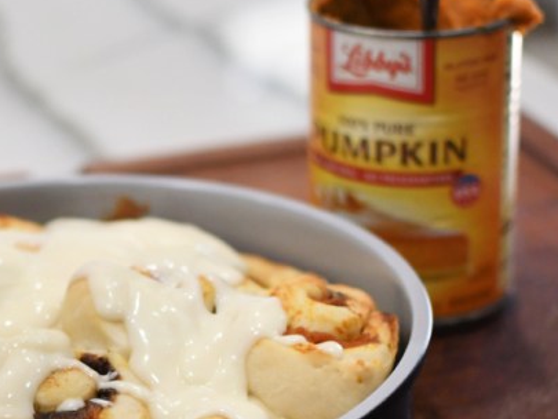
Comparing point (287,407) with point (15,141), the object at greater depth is point (15,141).
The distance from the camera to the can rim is 80 centimeters.
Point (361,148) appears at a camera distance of 83 centimeters.
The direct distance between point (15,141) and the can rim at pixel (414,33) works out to 31 centimeters.
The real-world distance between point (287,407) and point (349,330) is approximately 4 centimeters.
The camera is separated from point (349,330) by 75 centimeters.
